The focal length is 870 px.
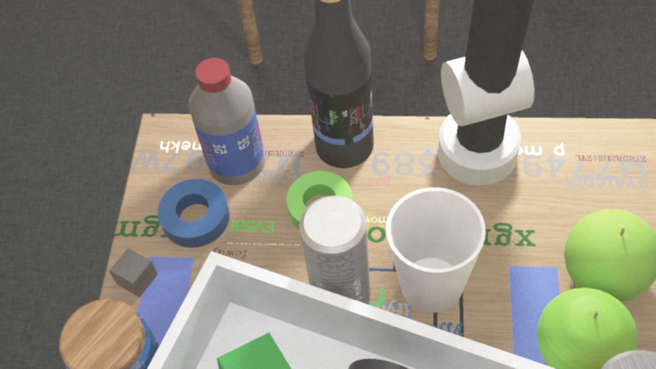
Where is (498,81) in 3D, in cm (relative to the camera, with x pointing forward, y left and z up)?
(73.9, -14.5, 8.7)

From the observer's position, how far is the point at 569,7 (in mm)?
1939

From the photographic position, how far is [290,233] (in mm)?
835

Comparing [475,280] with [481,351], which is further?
[475,280]

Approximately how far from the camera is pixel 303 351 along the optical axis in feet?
2.51

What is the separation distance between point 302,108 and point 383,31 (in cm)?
27.6

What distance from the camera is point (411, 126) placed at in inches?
35.31

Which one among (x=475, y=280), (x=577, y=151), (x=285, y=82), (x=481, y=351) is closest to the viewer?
(x=481, y=351)

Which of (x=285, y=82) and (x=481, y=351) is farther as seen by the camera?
(x=285, y=82)

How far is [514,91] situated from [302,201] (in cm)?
22.4

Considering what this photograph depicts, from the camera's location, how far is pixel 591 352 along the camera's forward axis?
0.68 metres

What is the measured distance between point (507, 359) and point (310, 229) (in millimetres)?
182

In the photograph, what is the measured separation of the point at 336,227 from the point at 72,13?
1.54 m

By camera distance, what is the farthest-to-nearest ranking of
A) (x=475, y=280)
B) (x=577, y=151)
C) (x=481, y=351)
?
1. (x=577, y=151)
2. (x=475, y=280)
3. (x=481, y=351)

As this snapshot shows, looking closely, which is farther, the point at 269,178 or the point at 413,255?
the point at 269,178

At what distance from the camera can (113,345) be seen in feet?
2.22

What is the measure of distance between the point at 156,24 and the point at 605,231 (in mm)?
1470

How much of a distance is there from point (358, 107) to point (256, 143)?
0.361 ft

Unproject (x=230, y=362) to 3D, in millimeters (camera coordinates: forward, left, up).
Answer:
(669, 75, -137)

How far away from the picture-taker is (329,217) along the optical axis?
68.5 centimetres

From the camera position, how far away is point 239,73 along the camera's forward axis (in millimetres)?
1896

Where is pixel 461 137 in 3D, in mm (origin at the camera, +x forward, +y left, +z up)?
(827, -127, 45)

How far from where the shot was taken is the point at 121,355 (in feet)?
2.21
